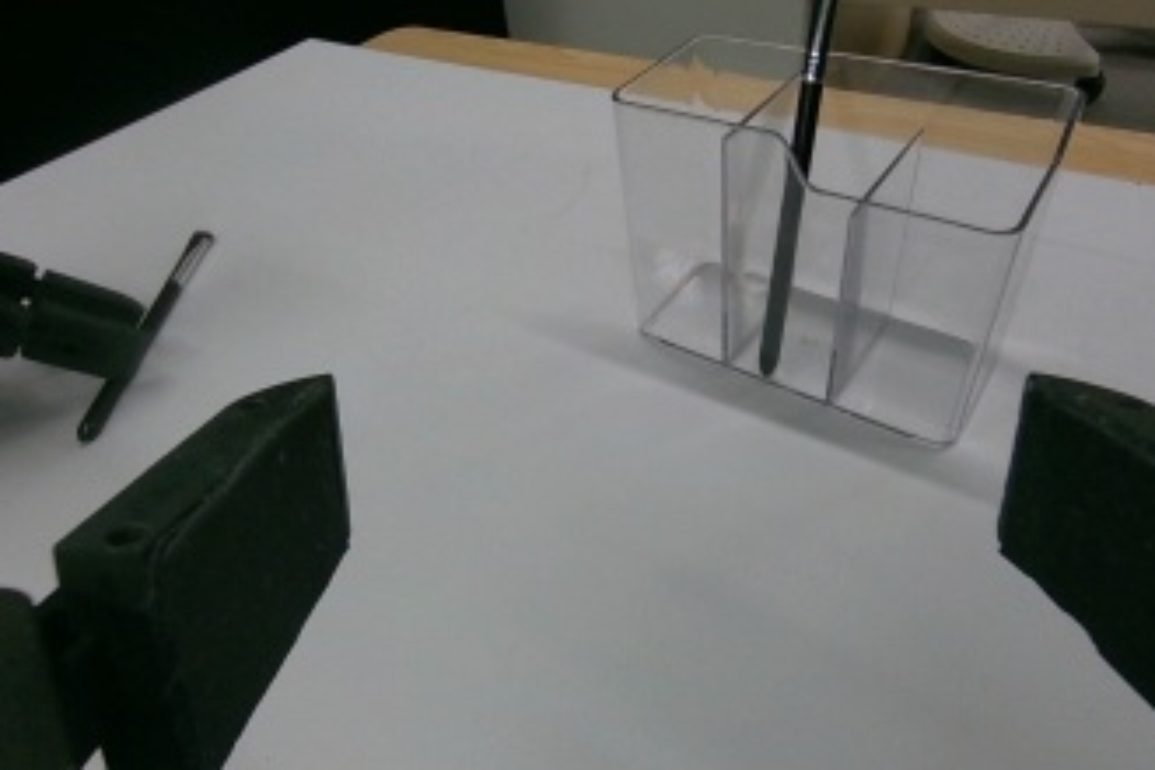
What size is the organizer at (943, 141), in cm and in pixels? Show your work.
True size ≈ 12.6 cm
Opposite edges: (618, 136), (1019, 273)
Apparent size = √((1019 - 618)² + (273 - 136)²) = 424 px
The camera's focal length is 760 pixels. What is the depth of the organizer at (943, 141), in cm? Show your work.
Depth = focal length × true size / apparent size = 760 × 12.6 / 424 = 22.6 cm
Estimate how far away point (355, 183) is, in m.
0.438
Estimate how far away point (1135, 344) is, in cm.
27.5
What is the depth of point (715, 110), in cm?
28.2
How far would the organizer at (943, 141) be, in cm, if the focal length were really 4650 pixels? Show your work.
Depth = focal length × true size / apparent size = 4650 × 12.6 / 424 = 138.2 cm
